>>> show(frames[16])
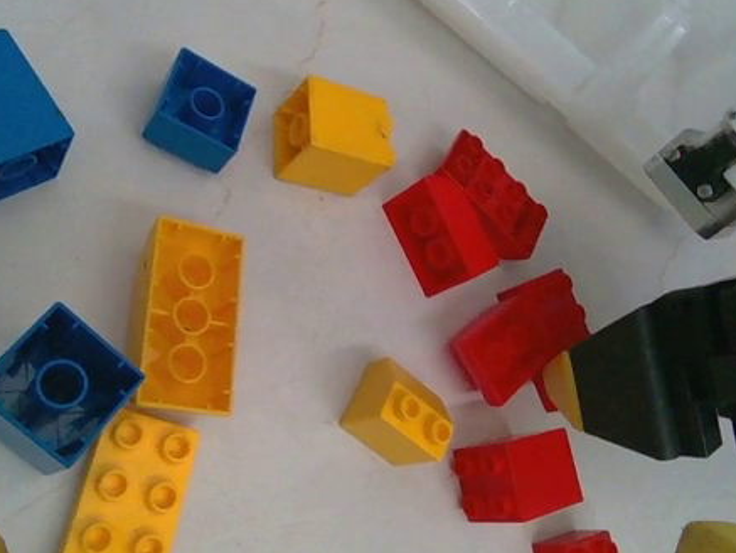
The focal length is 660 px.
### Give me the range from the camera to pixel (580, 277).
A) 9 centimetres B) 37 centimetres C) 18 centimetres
B) 37 centimetres

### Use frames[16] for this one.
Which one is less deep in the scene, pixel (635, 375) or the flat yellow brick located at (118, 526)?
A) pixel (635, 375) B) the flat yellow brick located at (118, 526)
B) the flat yellow brick located at (118, 526)

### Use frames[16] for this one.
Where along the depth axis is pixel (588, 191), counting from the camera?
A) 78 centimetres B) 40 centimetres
B) 40 centimetres

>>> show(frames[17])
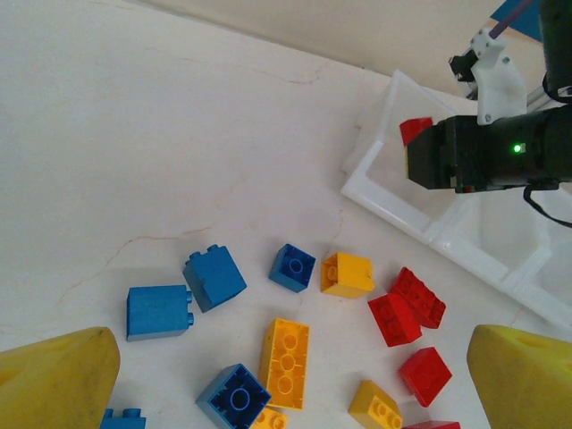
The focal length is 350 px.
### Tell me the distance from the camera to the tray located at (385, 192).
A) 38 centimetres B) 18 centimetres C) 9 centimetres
A) 38 centimetres

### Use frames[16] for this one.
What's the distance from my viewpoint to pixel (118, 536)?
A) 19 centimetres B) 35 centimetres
A) 19 centimetres

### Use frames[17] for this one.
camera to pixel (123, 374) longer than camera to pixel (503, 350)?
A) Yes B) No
A) Yes

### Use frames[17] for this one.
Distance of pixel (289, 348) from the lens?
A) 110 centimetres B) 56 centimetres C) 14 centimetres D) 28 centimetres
D) 28 centimetres

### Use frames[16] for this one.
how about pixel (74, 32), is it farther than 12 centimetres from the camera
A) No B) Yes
B) Yes

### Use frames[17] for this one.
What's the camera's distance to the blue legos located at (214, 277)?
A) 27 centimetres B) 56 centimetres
A) 27 centimetres

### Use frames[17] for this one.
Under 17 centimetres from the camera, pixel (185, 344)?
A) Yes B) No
B) No

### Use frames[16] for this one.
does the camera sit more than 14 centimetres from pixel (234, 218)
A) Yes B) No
A) Yes

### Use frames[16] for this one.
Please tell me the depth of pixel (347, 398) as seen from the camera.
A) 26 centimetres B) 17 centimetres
A) 26 centimetres

